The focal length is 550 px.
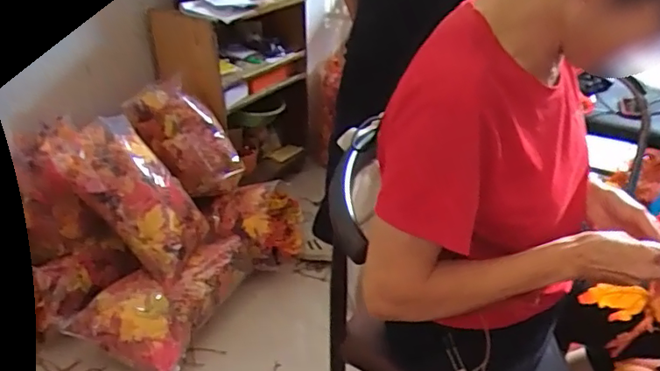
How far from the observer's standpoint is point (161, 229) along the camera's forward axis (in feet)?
5.06

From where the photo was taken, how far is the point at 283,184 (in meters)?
1.86

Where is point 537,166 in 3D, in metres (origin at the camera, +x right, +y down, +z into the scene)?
(0.265, -0.024, 0.706)

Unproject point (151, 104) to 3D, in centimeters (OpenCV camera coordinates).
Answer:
(-57.9, -26.3, 179.3)

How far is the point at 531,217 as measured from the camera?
2.377 ft

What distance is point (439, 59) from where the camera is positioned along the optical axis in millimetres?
581

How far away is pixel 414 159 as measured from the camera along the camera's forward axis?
0.64 metres

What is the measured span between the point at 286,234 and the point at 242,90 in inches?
24.22

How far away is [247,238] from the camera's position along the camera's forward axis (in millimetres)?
1725

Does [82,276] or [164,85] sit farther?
[164,85]

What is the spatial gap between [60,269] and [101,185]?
0.960 ft

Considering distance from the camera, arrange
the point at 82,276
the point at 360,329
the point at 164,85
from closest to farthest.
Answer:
the point at 360,329 < the point at 82,276 < the point at 164,85

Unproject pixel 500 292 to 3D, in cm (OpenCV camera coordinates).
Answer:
(21.6, 13.6, 69.8)

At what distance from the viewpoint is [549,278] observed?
708 mm

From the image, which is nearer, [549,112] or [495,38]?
[495,38]

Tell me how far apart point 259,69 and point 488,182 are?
1603mm

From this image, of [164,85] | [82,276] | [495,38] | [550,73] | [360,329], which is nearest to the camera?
[495,38]

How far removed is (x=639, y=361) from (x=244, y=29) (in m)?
1.70

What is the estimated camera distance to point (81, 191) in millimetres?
1565

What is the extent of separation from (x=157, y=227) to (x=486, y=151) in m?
1.12

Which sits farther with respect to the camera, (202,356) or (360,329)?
(202,356)

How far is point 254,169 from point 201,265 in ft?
2.43

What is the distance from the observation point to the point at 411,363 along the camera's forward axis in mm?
899
